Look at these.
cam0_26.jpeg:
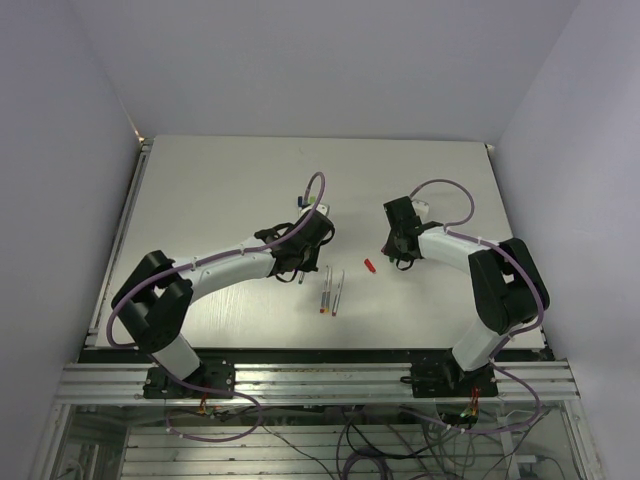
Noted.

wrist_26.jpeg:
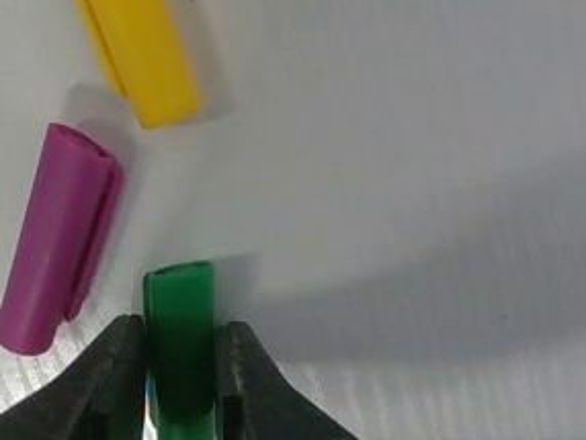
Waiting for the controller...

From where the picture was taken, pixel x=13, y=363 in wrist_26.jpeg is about 5.9 in away.
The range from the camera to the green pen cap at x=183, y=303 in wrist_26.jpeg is 5.6 in.
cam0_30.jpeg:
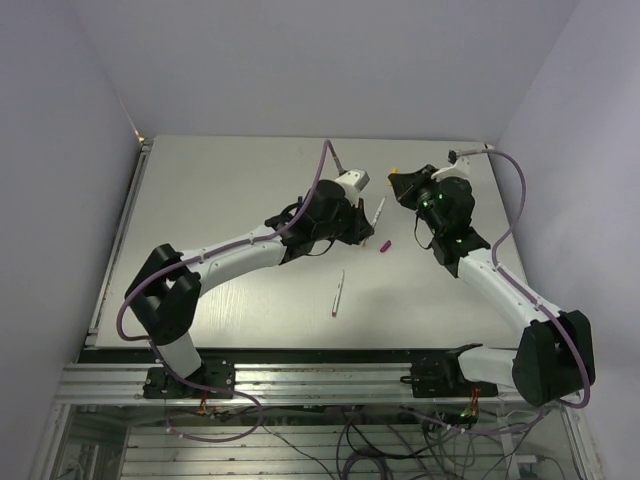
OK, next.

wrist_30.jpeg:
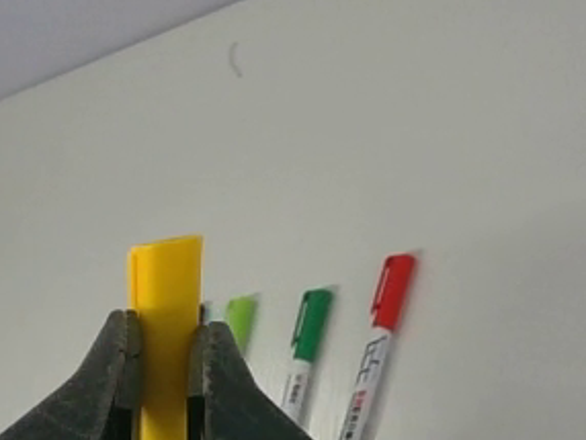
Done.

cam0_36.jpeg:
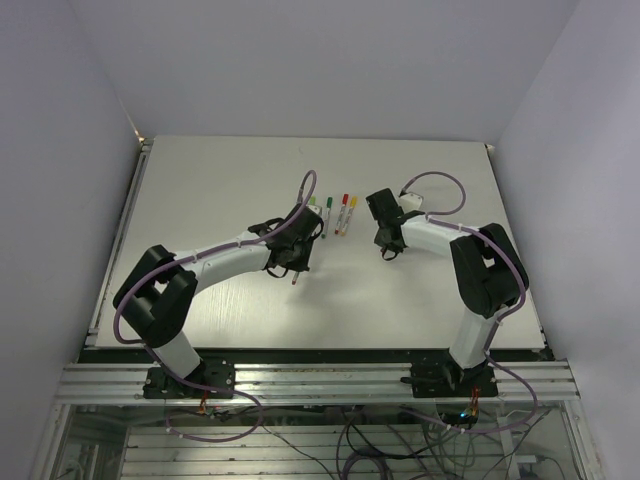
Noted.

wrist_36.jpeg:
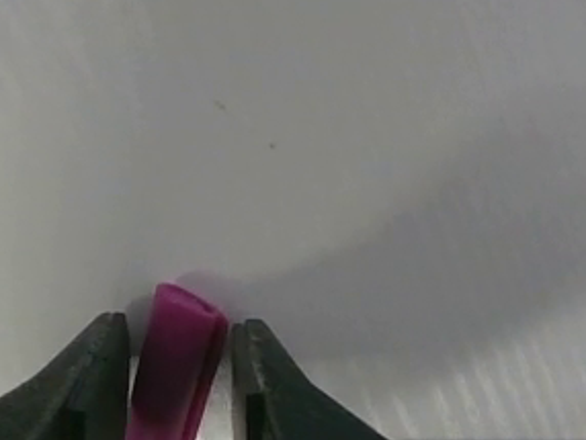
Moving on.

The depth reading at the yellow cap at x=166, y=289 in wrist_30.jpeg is 5.5 in.
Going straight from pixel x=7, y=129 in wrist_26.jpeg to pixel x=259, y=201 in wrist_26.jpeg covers 1.8 in.
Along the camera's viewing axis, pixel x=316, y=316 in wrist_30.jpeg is 17.2 in out.
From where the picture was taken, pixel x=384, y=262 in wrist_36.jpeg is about 5.9 in away.
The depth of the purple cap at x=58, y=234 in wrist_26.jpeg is 5.3 in.
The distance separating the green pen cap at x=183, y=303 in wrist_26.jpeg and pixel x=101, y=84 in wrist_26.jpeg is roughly 1.6 in.
